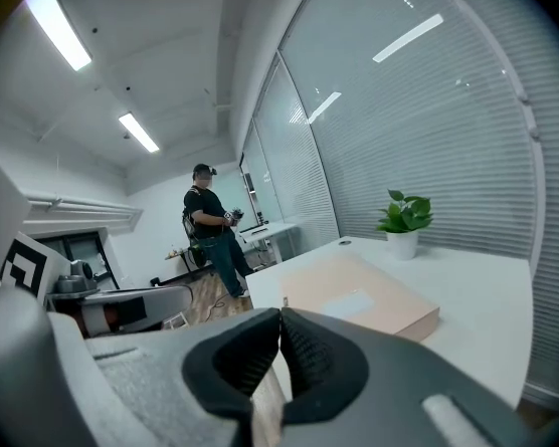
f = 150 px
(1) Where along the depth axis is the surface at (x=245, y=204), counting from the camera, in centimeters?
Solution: Roughly 390.1 cm.
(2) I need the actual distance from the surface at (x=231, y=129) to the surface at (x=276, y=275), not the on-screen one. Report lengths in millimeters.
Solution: Somewhere around 3893 mm.
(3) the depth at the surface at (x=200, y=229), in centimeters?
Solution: Depth: 153.8 cm.
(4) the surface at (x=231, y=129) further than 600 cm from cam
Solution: No
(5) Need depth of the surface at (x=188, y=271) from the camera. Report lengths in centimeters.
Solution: 345.6 cm from the camera.
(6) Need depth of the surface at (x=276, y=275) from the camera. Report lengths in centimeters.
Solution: Close to 58.7 cm.
